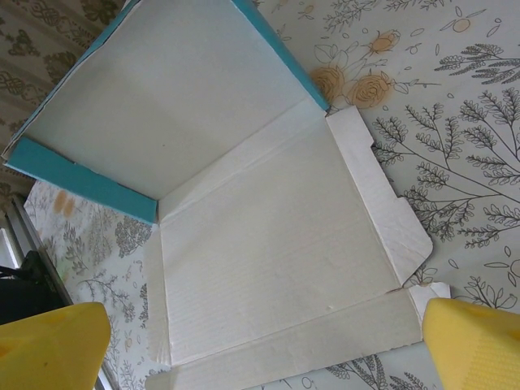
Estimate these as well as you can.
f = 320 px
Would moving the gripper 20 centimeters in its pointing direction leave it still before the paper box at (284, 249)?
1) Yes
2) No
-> 2
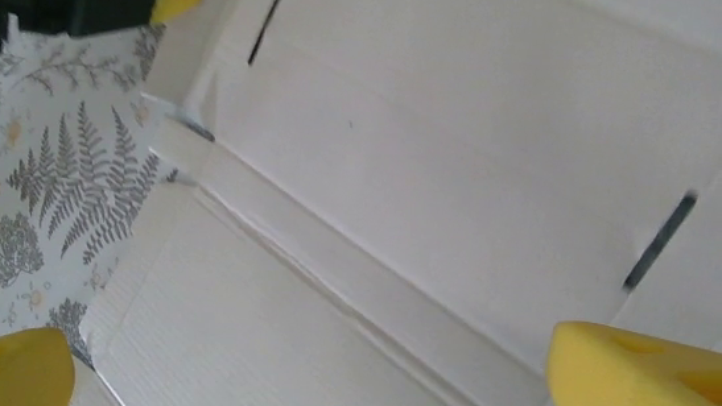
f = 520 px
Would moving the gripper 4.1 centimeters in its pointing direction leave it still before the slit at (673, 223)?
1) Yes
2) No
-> 1
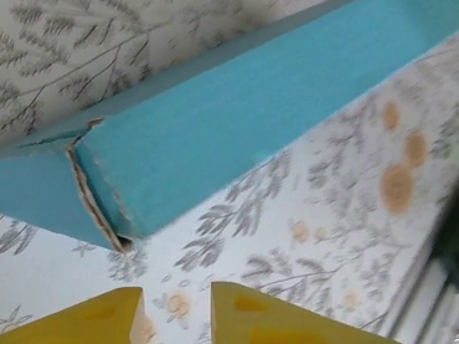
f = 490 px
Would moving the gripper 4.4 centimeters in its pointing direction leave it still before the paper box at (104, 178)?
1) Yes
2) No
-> 2
